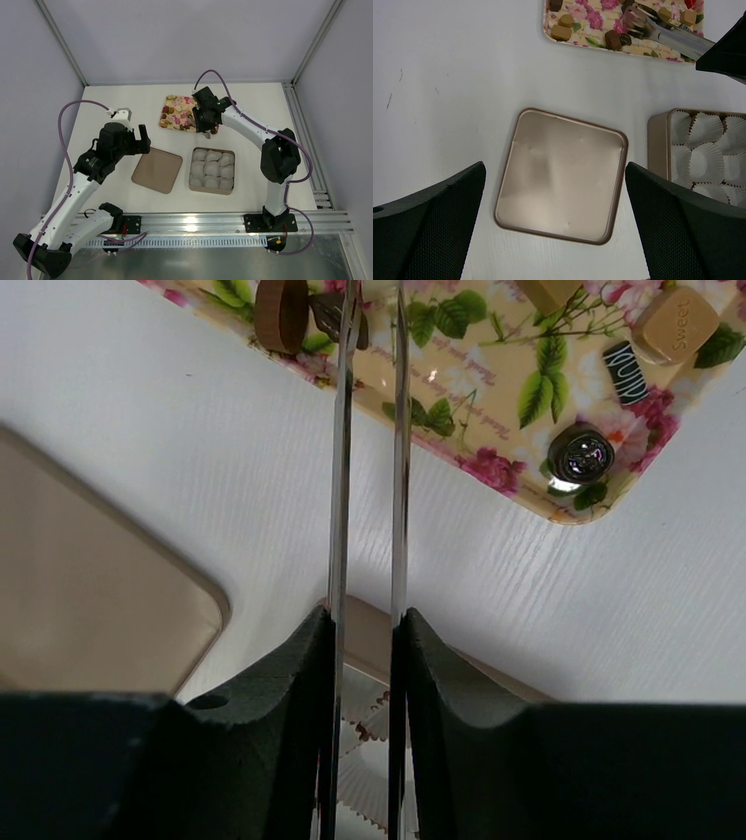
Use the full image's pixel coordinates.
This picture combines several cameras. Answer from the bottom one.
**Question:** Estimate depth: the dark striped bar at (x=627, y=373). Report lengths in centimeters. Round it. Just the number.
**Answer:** 20

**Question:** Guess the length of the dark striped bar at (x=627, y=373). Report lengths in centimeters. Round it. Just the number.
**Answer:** 3

